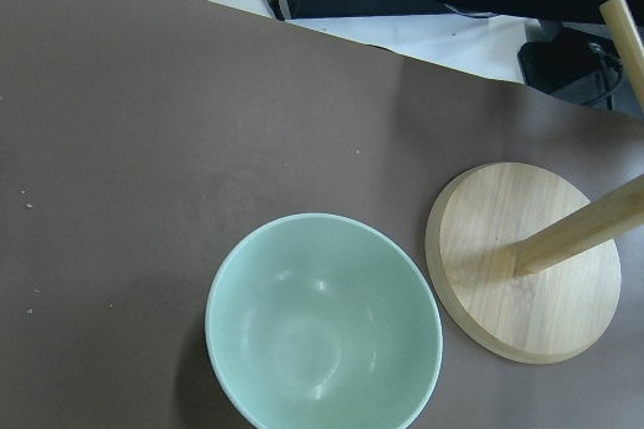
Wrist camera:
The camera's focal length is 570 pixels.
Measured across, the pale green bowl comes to 13.4 centimeters.
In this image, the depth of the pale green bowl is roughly 35.7 centimeters.
